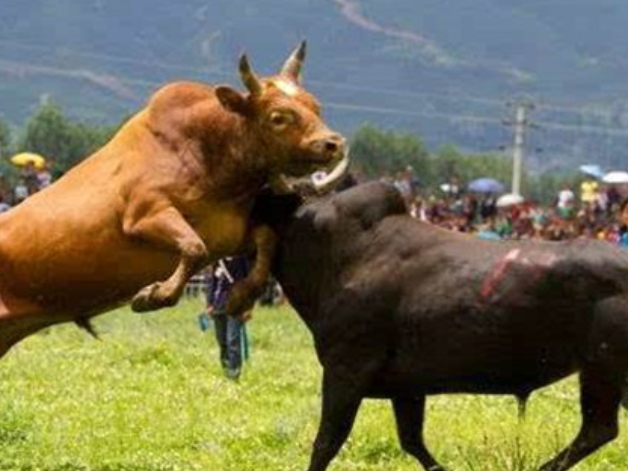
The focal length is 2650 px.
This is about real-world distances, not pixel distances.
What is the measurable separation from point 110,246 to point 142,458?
1687 millimetres

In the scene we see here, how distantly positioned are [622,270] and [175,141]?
289 cm

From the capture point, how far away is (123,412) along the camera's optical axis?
780 inches

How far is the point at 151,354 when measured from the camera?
85.7 feet

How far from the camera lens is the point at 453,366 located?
1507 cm

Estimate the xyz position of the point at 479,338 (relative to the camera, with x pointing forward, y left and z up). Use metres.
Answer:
(14.96, -0.93, -0.58)

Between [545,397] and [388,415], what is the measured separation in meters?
3.66

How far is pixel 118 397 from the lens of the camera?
2112cm

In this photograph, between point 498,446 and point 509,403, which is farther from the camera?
point 509,403

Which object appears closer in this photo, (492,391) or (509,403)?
(492,391)

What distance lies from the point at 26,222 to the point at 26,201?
312 mm

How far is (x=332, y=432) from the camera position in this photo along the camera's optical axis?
15.2 metres

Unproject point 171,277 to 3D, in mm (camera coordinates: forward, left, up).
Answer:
(15281, 824, -240)

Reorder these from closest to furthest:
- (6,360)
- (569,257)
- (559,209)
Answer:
(569,257)
(6,360)
(559,209)

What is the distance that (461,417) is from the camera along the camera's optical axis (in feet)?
66.1

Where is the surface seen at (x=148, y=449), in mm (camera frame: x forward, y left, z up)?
(17467, 1092, -1412)

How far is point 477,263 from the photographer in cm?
1509

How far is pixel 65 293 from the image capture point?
1560 cm

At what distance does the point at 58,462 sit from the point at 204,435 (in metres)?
2.85

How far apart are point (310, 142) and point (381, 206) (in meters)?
0.56

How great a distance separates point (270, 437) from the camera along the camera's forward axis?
59.4ft

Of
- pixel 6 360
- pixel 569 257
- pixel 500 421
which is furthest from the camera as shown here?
pixel 6 360

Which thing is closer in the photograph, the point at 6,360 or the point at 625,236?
the point at 625,236
